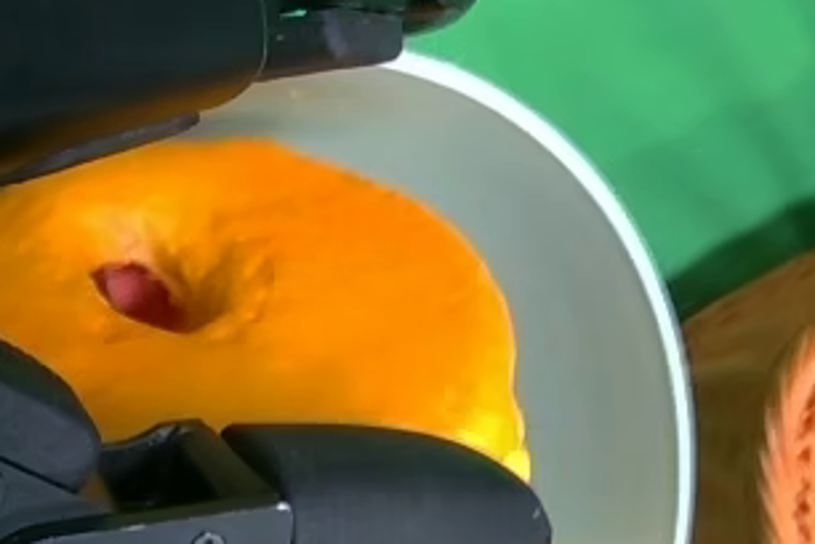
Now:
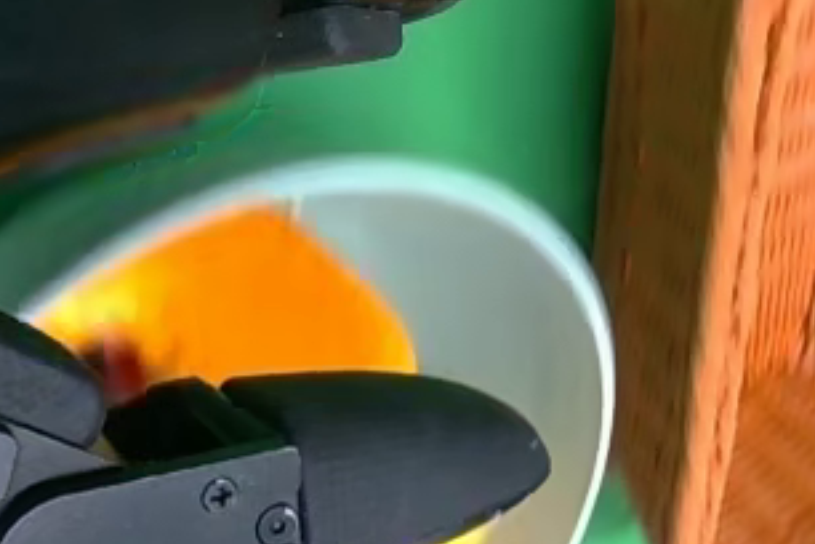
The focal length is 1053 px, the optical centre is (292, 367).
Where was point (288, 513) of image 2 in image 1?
moved
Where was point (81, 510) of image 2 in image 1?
moved
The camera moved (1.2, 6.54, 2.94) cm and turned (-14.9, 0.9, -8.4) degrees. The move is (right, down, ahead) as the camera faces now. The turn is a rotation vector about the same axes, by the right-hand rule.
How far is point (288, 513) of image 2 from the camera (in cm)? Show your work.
Match in image 1: it moved, so can't triangulate
Estimated depth ≈ 12.4 cm
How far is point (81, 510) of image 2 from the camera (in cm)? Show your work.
Match in image 1: it moved, so can't triangulate
Estimated depth ≈ 11.1 cm
